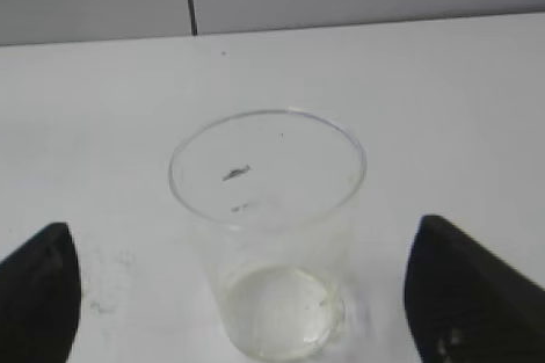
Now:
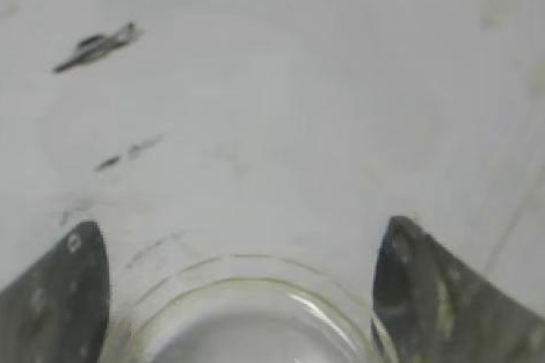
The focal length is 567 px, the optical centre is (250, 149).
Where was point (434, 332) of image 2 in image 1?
on the gripper
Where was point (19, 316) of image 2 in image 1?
on the gripper
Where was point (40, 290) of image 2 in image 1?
on the gripper
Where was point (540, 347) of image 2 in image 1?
on the gripper
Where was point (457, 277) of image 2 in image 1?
on the gripper
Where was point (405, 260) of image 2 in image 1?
on the gripper
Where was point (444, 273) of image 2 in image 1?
on the gripper
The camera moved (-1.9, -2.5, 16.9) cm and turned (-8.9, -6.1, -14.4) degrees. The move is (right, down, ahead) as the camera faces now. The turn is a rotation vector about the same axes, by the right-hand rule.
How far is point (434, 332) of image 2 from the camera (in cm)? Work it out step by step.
Same point in image 1: it moves with the camera, so can't triangulate
Depth by eye ~ 9.4 cm
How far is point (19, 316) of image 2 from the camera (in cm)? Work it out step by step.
Same point in image 1: it moves with the camera, so can't triangulate
Depth by eye ~ 8.2 cm
